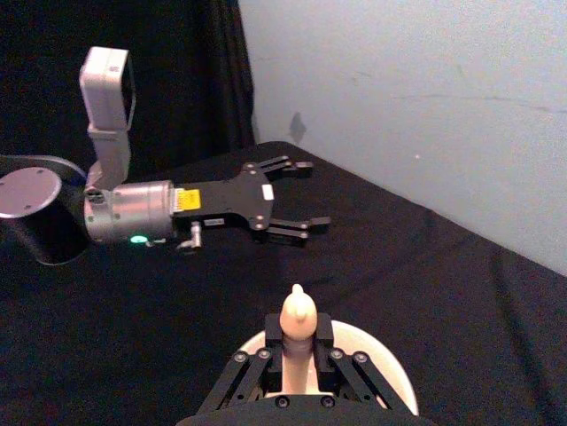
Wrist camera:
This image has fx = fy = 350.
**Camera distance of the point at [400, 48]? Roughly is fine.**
about 49cm

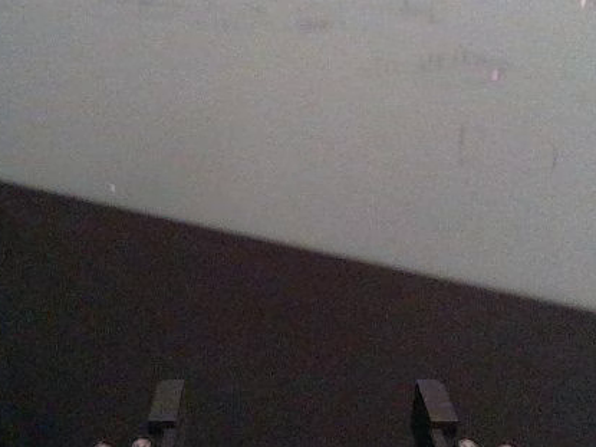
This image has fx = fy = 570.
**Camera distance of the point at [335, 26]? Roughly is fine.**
about 36cm

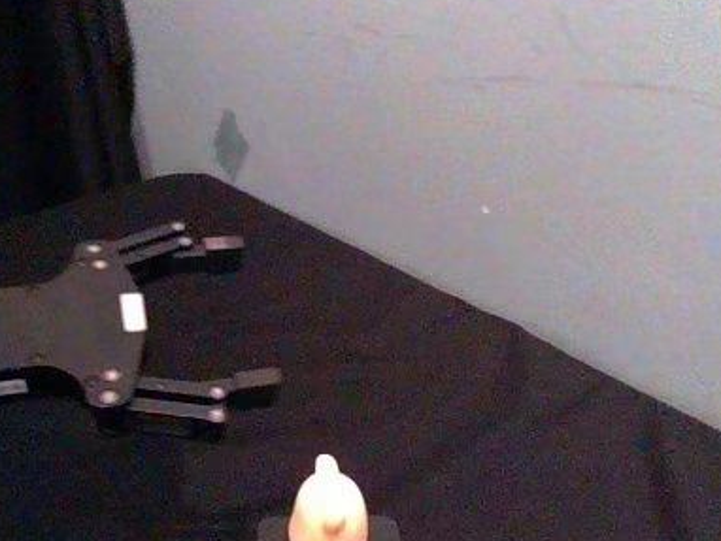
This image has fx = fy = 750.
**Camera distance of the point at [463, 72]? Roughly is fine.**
about 50cm

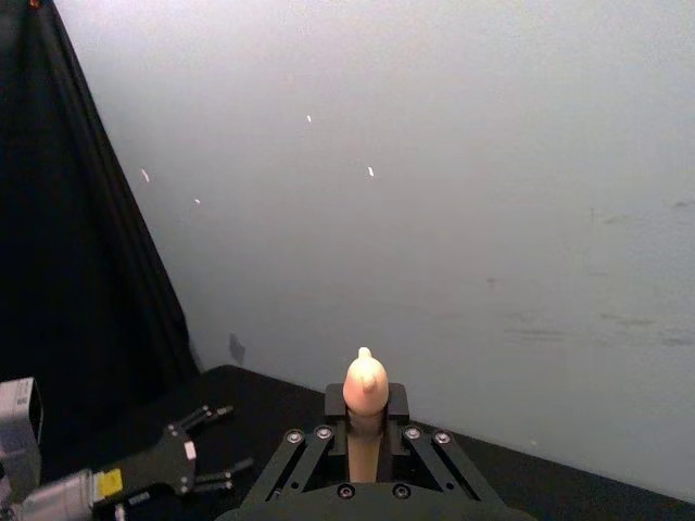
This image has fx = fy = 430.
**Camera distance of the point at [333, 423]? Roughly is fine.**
about 14cm

